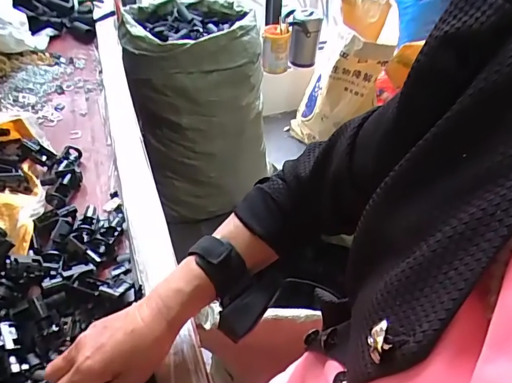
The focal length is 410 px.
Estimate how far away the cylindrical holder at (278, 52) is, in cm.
175.4
